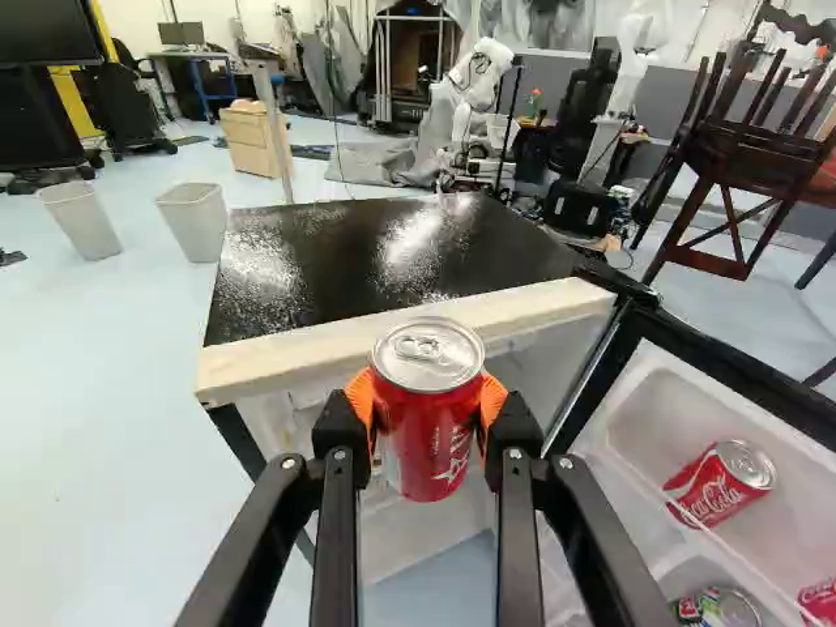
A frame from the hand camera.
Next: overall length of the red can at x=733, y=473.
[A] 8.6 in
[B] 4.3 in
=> B
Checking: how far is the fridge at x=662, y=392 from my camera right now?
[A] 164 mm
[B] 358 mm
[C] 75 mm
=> B
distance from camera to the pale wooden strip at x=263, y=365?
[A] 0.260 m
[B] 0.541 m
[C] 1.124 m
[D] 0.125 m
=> A
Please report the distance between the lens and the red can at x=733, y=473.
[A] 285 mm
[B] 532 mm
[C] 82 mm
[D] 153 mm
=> A
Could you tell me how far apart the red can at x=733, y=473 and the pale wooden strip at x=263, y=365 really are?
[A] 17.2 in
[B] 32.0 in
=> A
